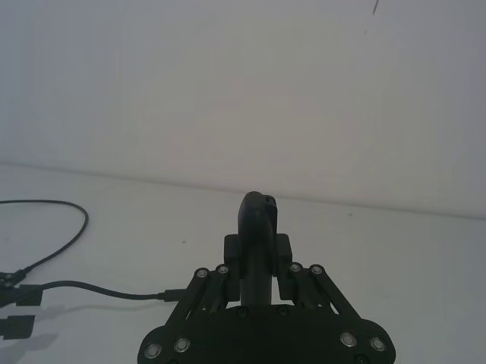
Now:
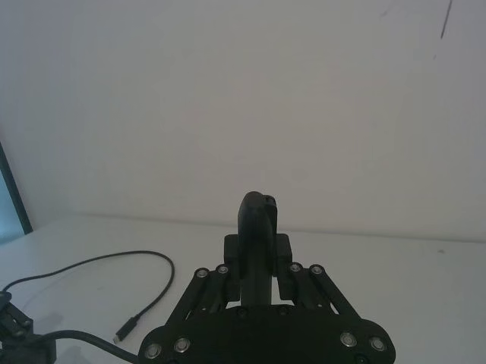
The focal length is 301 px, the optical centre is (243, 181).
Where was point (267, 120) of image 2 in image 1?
[198, 74]
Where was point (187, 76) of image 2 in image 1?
[114, 13]
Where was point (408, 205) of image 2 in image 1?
[324, 173]
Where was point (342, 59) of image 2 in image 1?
[278, 19]
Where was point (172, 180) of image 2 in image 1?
[94, 128]
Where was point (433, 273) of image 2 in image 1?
[336, 233]
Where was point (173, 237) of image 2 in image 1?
[91, 189]
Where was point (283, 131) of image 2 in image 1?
[214, 88]
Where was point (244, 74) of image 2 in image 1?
[177, 20]
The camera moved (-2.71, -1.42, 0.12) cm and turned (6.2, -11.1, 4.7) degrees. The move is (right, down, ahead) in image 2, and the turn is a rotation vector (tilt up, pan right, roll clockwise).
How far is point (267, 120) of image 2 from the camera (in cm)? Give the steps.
Match in image 1: (198, 74)
Lens distortion: small
Without the rotation = (198, 74) rotated by (-6.2, 11.1, -4.7) degrees = (250, 112)
Parallax in x = 250 - 267 = -17 px
Pixels from centre = 250 - 243 = 7 px
Depth = (focal length · move right - pixels from centre · move ahead) / parallax = (301 · (-2.71) - 7 · 0.12) / (-17) = (-815.71 - 0.84) / (-17) = -816.55 / (-17) = 48.0 cm
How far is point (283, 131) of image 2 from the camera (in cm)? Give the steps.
Match in image 1: (214, 88)
Lens distortion: small
Without the rotation = (214, 88) rotated by (-6.2, 11.1, -4.7) degrees = (266, 123)
Parallax in x = 266 - 283 = -17 px
Pixels from centre = 266 - 243 = 23 px
Depth = (focal length · move right - pixels from centre · move ahead) / parallax = (301 · (-2.71) - 23 · 0.12) / (-17) = (-815.71 - 2.76) / (-17) = -818.47 / (-17) = 48.1 cm
